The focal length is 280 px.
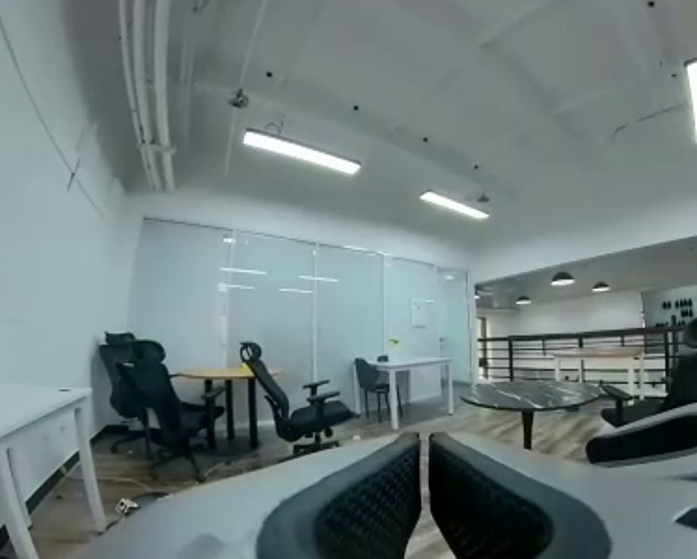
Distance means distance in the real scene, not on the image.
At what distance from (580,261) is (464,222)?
2386 millimetres

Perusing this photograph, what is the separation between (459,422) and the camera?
2.853 m

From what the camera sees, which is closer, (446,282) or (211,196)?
(211,196)

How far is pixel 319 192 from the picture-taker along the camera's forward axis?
4.015 meters

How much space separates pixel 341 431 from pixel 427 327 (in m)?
2.298

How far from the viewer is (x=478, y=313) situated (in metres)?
5.452

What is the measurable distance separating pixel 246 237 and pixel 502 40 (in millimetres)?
3437

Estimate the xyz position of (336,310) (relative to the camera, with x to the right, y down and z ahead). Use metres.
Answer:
(-0.167, 0.410, 3.809)

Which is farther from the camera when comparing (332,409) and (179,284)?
(179,284)

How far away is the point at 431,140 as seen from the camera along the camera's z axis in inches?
138.81

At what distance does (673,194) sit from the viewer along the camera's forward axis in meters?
2.080

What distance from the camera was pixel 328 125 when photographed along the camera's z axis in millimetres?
3184

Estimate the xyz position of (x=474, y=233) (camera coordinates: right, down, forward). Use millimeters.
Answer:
(2477, -953, 5227)

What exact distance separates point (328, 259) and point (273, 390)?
2186 mm

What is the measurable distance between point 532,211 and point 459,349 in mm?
2822

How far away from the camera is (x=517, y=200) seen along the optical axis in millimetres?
4382

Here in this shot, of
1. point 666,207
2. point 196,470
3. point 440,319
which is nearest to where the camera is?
point 196,470

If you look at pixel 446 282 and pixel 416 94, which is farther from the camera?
pixel 446 282

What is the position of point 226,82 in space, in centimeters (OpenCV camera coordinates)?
(-130.1, -194.8, 255.6)

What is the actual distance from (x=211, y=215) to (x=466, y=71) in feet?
10.572

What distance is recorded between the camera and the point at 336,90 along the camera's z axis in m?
2.865

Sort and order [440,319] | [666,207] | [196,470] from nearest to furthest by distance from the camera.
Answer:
[196,470], [666,207], [440,319]

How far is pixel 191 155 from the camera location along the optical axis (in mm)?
3297
